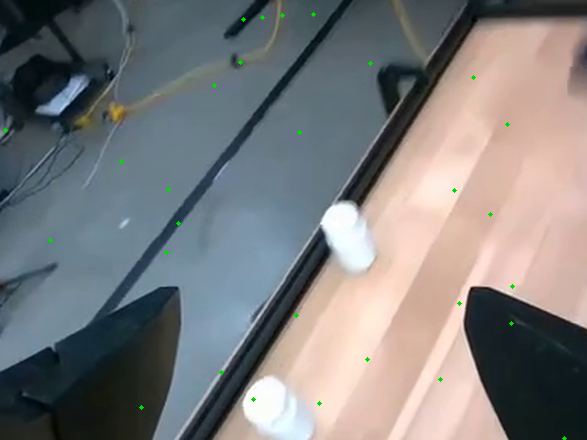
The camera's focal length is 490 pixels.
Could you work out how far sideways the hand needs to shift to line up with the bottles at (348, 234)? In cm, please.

right: 6.7

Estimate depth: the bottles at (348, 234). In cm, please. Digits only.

48.5

